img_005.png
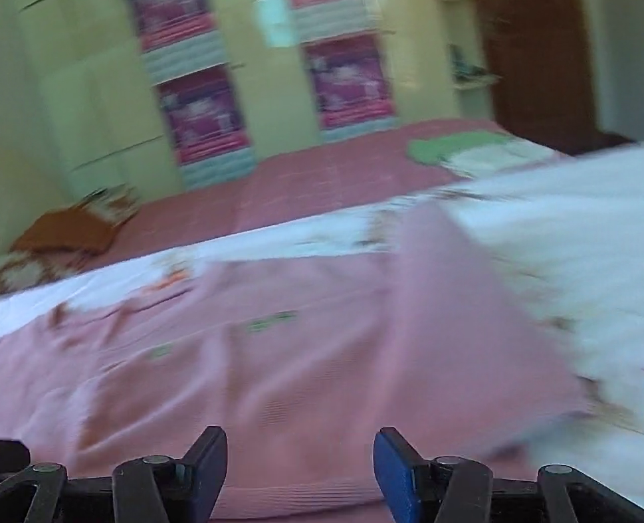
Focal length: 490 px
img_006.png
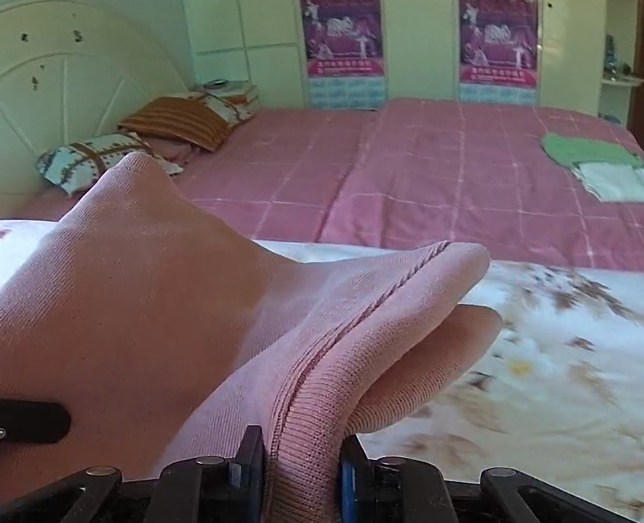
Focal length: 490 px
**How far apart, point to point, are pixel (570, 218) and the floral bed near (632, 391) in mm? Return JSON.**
{"estimate_mm": 861}

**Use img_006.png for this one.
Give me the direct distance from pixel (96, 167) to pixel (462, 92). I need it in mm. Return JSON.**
{"estimate_mm": 1729}

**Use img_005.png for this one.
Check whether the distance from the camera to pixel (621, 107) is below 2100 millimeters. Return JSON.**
{"estimate": false}

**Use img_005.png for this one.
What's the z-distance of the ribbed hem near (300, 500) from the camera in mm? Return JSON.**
{"estimate_mm": 182}

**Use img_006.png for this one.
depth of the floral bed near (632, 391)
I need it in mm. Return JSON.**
{"estimate_mm": 312}

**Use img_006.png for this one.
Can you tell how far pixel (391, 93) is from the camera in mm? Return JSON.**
{"estimate_mm": 2358}

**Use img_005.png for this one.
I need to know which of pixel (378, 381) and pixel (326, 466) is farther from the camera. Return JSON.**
{"estimate": "pixel (378, 381)"}

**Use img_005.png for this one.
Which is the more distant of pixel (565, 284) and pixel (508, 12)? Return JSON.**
{"estimate": "pixel (508, 12)"}

